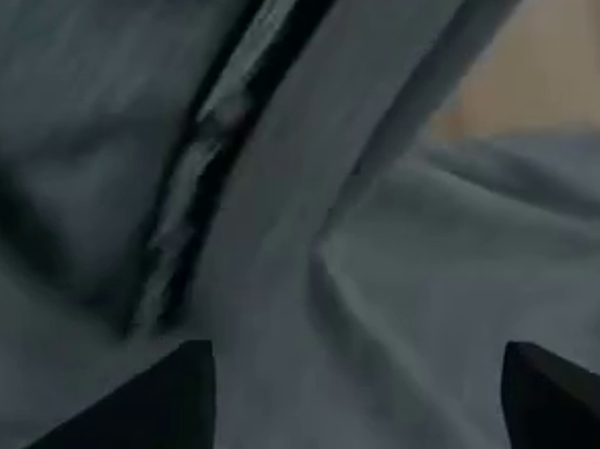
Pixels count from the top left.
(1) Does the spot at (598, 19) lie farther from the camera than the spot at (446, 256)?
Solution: yes
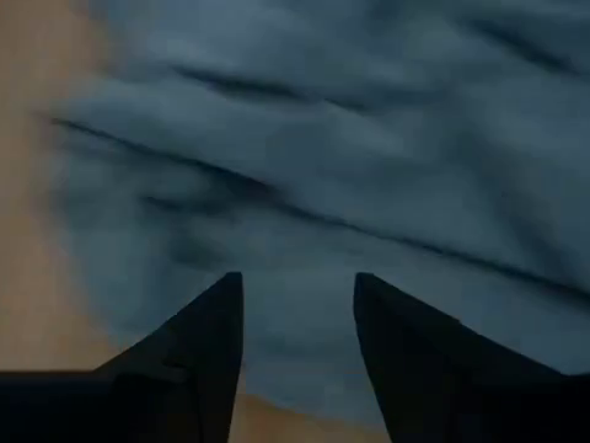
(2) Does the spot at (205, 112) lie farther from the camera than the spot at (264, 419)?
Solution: yes
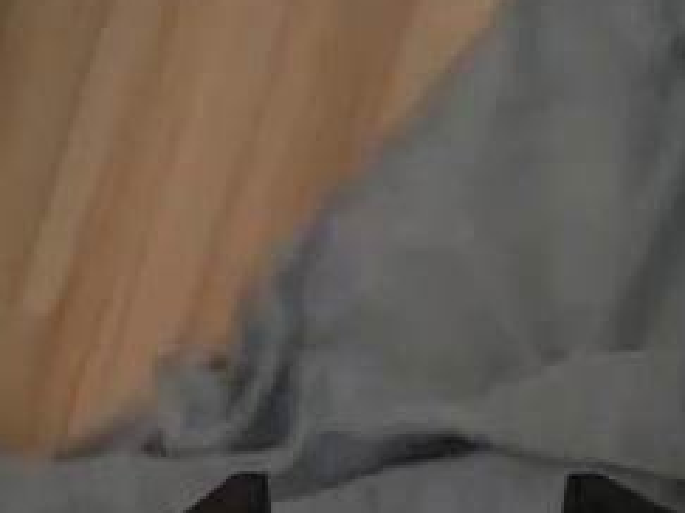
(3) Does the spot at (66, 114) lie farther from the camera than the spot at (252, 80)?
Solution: yes
